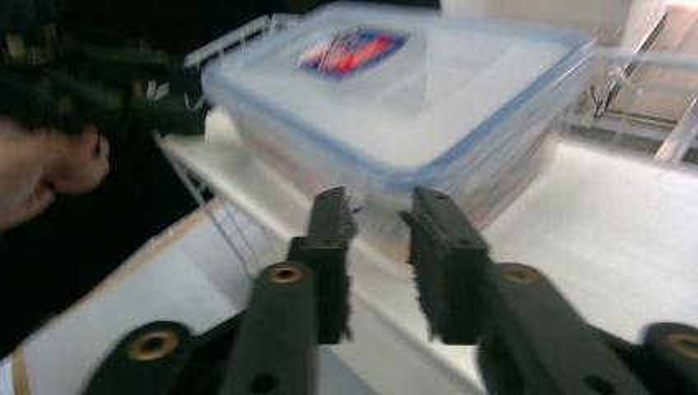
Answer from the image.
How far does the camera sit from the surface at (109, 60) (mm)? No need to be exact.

238 mm.

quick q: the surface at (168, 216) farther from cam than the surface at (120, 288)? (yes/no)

Yes.

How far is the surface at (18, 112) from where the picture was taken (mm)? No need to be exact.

195 mm.

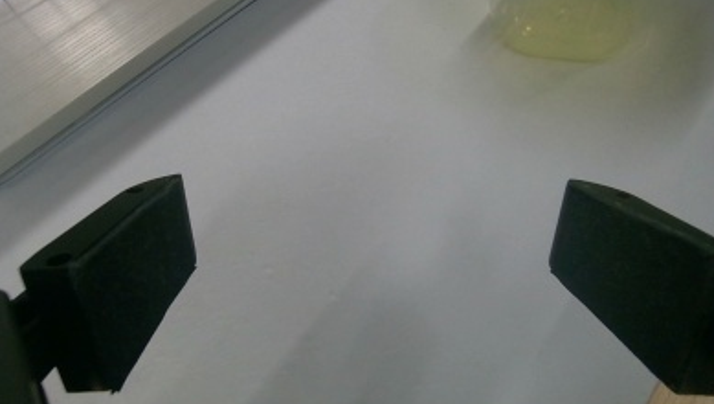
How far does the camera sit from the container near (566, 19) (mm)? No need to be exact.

211 mm.

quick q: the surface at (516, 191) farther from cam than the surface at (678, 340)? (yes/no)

Yes.

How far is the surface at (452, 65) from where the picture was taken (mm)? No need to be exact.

203 mm.

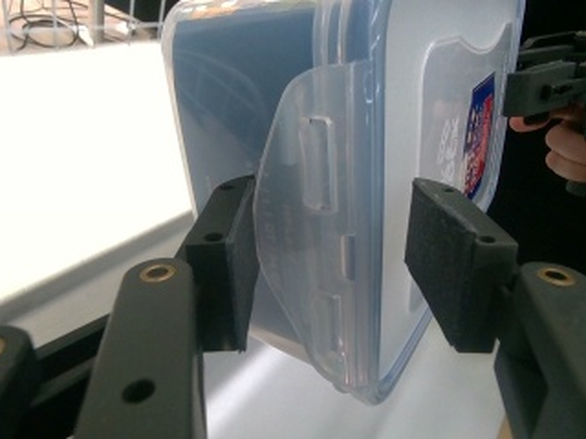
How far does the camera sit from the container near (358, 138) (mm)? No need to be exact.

111 mm.

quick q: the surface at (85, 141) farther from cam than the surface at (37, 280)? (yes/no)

Yes.

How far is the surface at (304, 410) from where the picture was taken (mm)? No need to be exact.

351 mm.

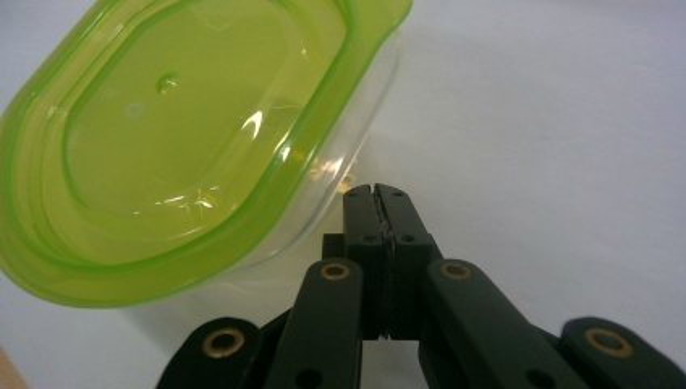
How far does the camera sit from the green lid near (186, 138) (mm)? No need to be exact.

156 mm.

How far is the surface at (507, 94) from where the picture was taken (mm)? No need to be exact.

130 mm.

